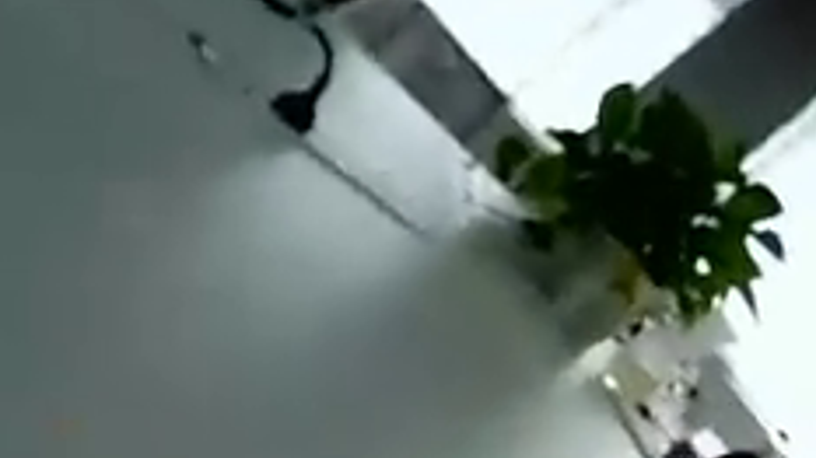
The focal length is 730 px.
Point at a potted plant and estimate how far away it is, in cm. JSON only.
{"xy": [653, 197], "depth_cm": 103.0}
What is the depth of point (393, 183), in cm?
67.1
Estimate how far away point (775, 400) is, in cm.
242.5
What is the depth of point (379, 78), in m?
1.164
